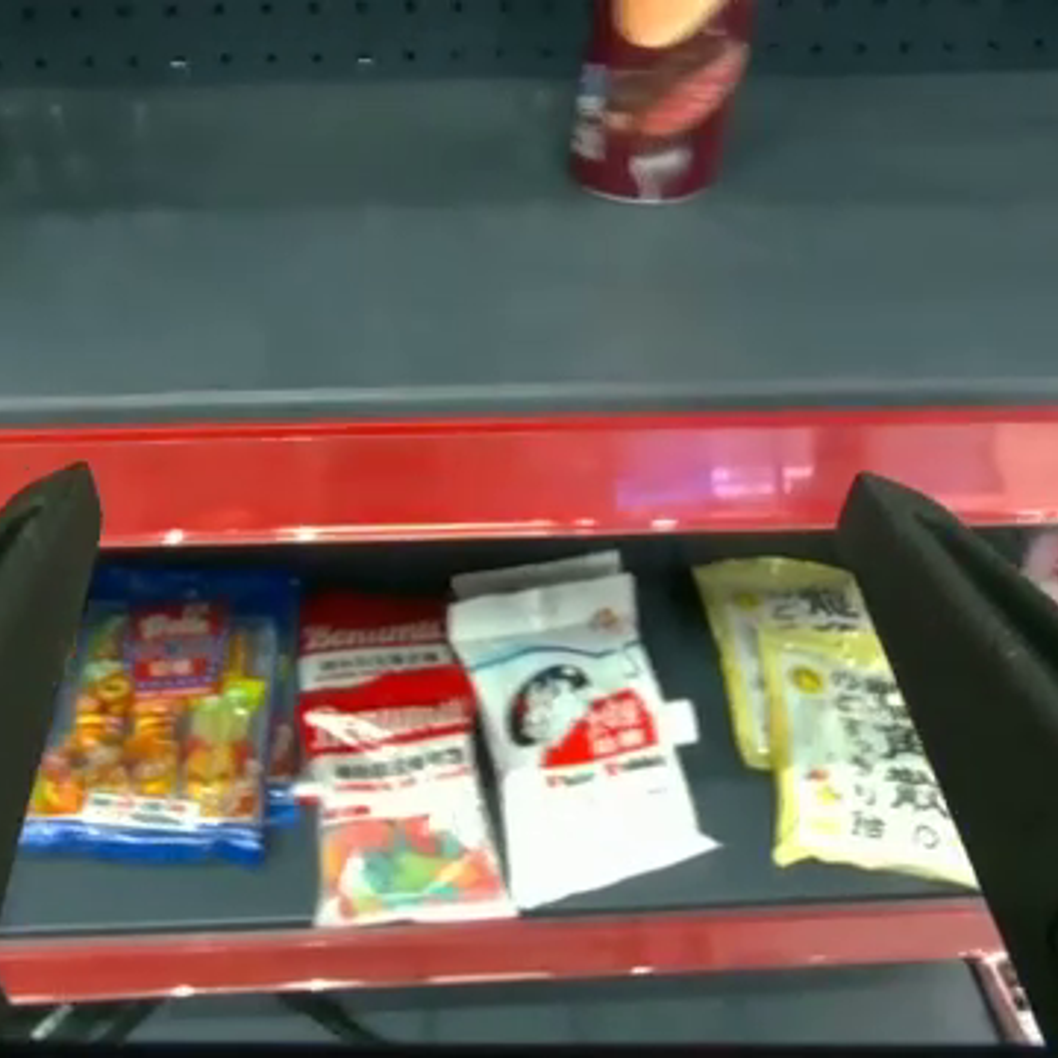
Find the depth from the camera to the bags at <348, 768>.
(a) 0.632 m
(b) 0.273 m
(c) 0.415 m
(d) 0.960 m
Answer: (a) 0.632 m
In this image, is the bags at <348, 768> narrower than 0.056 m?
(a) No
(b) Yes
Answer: (a) No
